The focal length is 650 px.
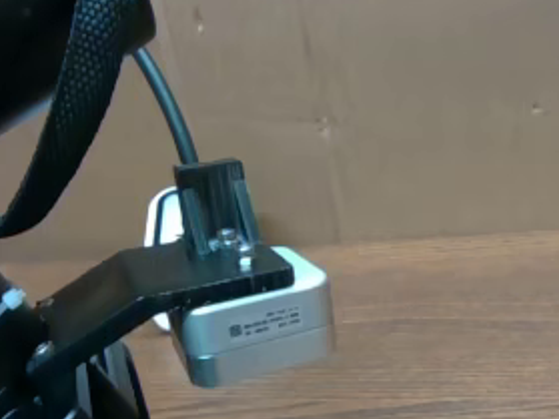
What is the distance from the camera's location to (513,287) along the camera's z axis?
50.5 centimetres

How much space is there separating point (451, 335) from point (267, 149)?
11.00 inches

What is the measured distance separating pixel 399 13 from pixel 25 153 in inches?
16.77

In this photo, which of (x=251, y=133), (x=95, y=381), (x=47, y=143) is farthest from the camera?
(x=251, y=133)

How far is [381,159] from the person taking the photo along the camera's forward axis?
0.619m

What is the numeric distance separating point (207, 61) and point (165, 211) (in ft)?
0.503

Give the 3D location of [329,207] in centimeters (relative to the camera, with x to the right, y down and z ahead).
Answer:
(5.2, -0.1, 65.4)

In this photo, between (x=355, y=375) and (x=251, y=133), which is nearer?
(x=355, y=375)

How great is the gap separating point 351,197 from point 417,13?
7.14 inches

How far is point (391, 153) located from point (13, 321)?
0.484 meters

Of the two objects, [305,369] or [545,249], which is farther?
[545,249]

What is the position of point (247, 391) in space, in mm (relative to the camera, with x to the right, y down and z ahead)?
(-21, 126, 444)

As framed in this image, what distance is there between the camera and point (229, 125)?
0.653 meters

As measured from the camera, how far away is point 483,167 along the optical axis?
0.592 metres

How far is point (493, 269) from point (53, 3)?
46.3cm

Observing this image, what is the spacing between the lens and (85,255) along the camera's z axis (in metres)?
0.763

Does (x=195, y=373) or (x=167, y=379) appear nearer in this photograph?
(x=195, y=373)

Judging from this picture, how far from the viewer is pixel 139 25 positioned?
165mm

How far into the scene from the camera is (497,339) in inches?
17.41

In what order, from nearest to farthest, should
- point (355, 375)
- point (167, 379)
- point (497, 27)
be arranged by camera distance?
point (355, 375), point (167, 379), point (497, 27)

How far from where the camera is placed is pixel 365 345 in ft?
1.537

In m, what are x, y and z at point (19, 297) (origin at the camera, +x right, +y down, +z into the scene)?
(-0.068, 0.024, 0.177)

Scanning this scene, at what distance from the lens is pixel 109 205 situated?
73.0 centimetres
